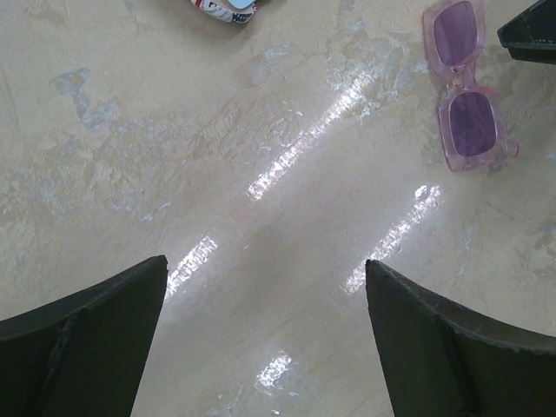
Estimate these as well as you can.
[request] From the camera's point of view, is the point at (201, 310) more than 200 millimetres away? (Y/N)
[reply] Y.
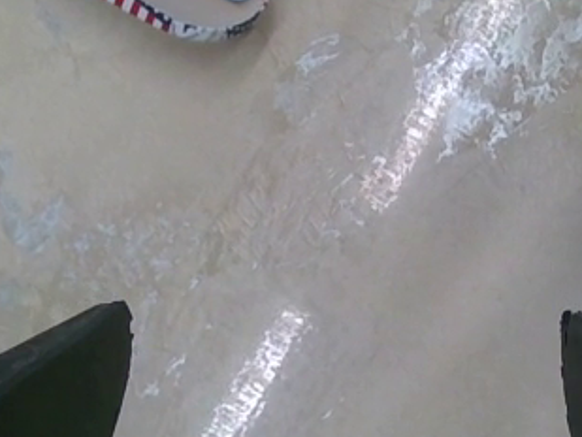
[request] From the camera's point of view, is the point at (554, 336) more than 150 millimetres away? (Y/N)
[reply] Y.
